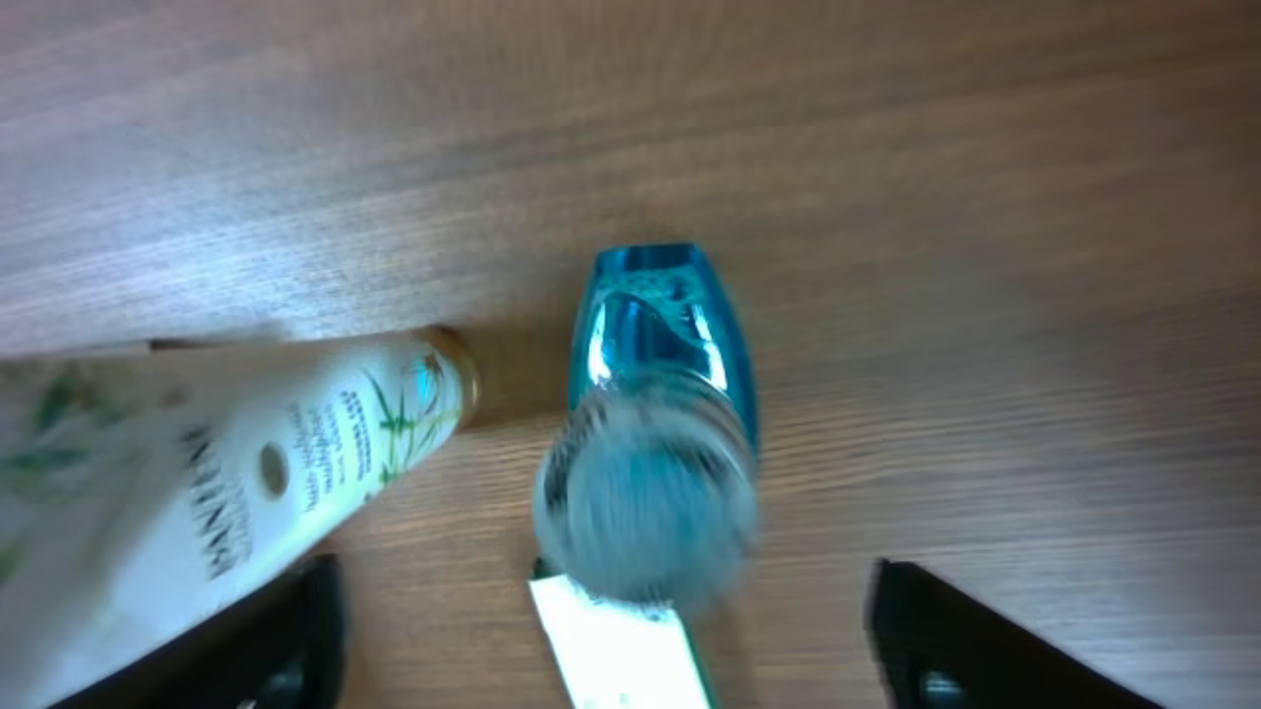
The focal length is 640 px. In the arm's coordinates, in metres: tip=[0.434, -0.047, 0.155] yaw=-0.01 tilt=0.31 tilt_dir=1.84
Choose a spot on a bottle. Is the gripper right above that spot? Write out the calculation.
Bottle: pixel (194, 459)
Going straight down, the gripper lands at: (623, 586)
Error right in the picture ≈ -0.088 m
Error up in the picture ≈ 0.008 m
Picture right, in the arm's axes = (cos(yaw), sin(yaw)) = (cos(-0.01), sin(-0.01)) = (1.000, -0.010)
Picture up, in the arm's axes = (-sin(yaw), cos(yaw)) = (0.010, 1.000)
Move = error right × picture right + error up × picture up = -0.088 × (1.000, -0.010) + 0.008 × (0.010, 1.000) = (-0.088, 0.009) m
Target = tip + move = (0.434, -0.047) + (-0.088, 0.009) = (0.346, -0.038) m
Length of the move = √((-0.088)² + 0.009²) = 0.088 m
Lined up (within 0.02 m)? 0.088 ≥ 0.02, so no
